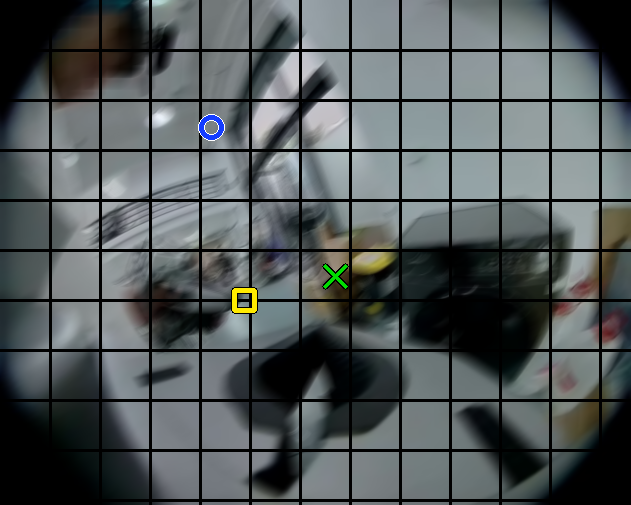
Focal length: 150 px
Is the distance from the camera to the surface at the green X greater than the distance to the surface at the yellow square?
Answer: Nope.
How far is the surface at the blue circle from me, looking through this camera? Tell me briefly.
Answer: The surface at the blue circle sits about 2.92 meters away.
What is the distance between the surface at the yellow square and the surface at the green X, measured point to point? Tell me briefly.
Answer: Around 2.40 meters.
